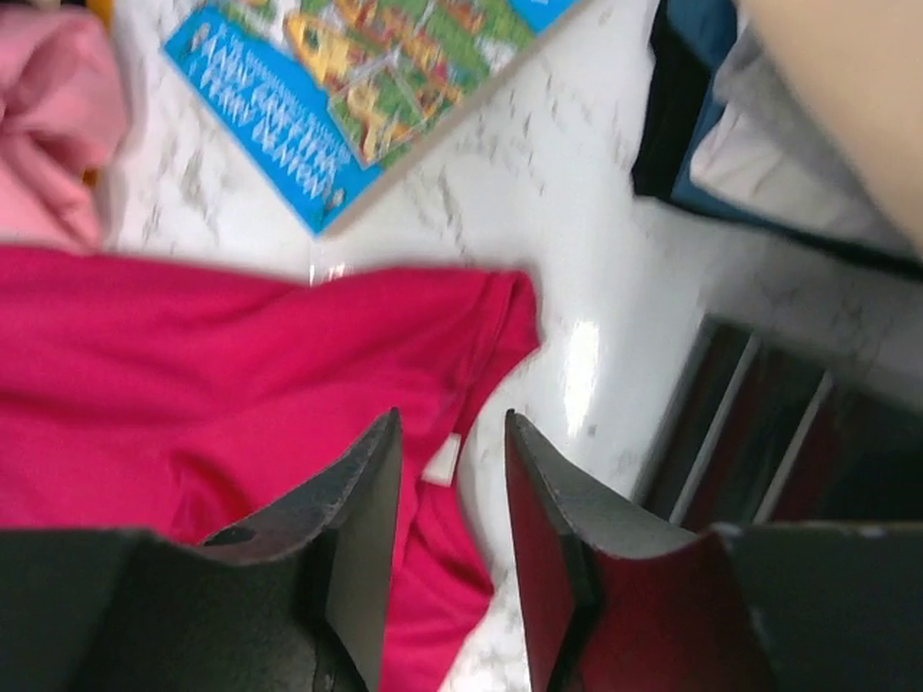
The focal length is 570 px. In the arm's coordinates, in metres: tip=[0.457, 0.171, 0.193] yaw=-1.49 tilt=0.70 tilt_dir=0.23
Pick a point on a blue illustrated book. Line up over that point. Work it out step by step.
Blue illustrated book: at (328, 87)
Where the gripper would land: (490, 332)
Error right in the picture ≈ -0.082 m
Error up in the picture ≈ 0.126 m
Picture right, in the arm's axes = (cos(yaw), sin(yaw)) = (cos(-1.49), sin(-1.49)) = (0.081, -0.997)
Picture up, in the arm's axes = (-sin(yaw), cos(yaw)) = (0.997, 0.081)
Move = error right * picture right + error up * picture up = -0.082 * (0.081, -0.997) + 0.126 * (0.997, 0.081) = (0.119, 0.092) m
Target = tip + move = (0.457, 0.171) + (0.119, 0.092) = (0.576, 0.263) m
Distance to move = sqrt(0.119^2 + 0.092^2) = 0.150 m
Lined up before moving (within 0.02 m)? 0.150 >= 0.02, so no
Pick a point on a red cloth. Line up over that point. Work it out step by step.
Red cloth: at (175, 395)
Where the gripper would land: (490, 332)
Error right in the picture ≈ -0.196 m
Error up in the picture ≈ -0.043 m
Picture right, in the arm's axes = (cos(yaw), sin(yaw)) = (cos(-1.49), sin(-1.49)) = (0.081, -0.997)
Picture up, in the arm's axes = (-sin(yaw), cos(yaw)) = (0.997, 0.081)
Move = error right * picture right + error up * picture up = -0.196 * (0.081, -0.997) + (-0.043) * (0.997, 0.081) = (-0.059, 0.192) m
Target = tip + move = (0.457, 0.171) + (-0.059, 0.192) = (0.398, 0.363) m
Distance to move = sqrt((-0.059)^2 + 0.192^2) = 0.201 m
Lined up before moving (within 0.02 m)? 0.201 >= 0.02, so no
